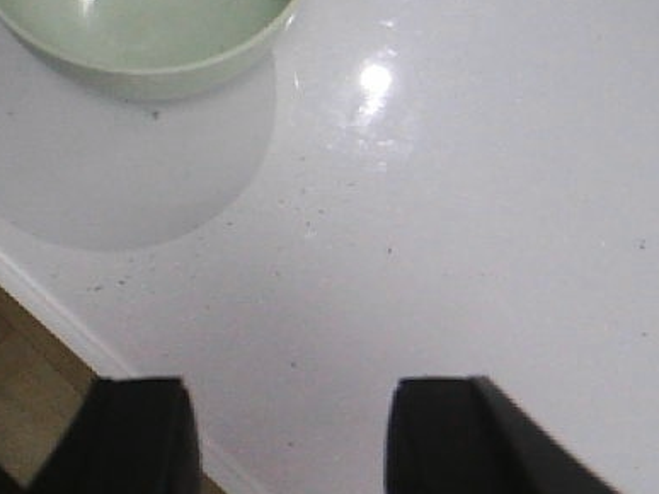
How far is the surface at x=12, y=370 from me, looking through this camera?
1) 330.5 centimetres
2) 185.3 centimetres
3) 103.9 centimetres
3
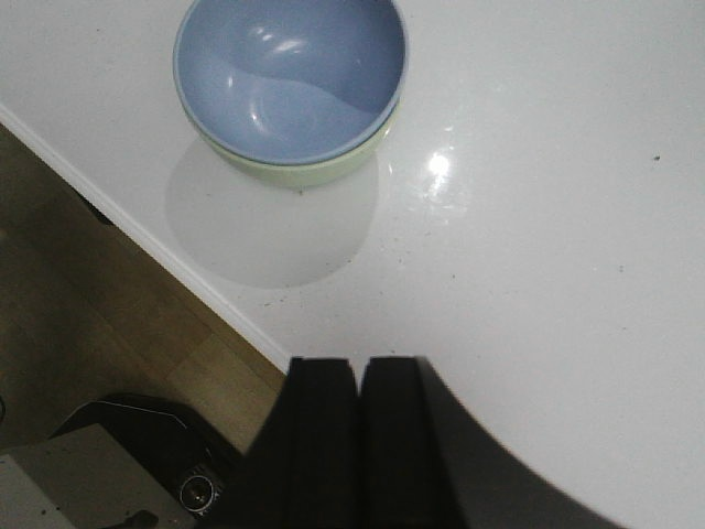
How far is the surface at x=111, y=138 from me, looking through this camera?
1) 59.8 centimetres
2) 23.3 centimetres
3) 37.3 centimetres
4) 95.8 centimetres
3
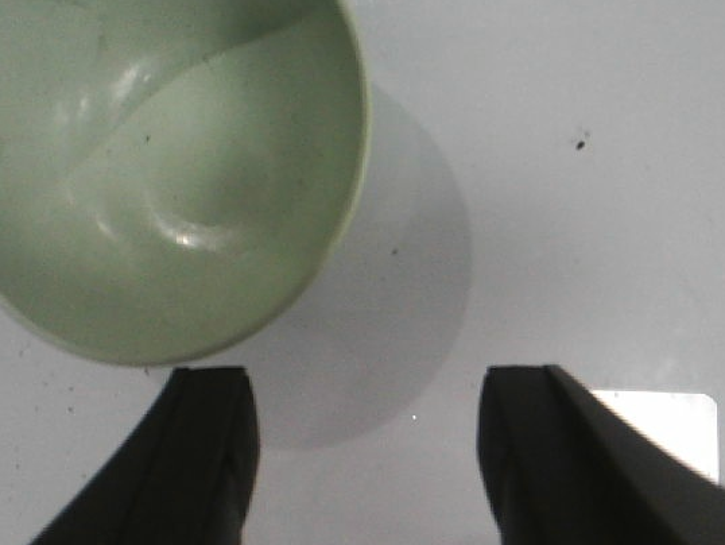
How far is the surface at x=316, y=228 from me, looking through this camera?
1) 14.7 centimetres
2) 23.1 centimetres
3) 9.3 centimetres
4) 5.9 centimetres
2
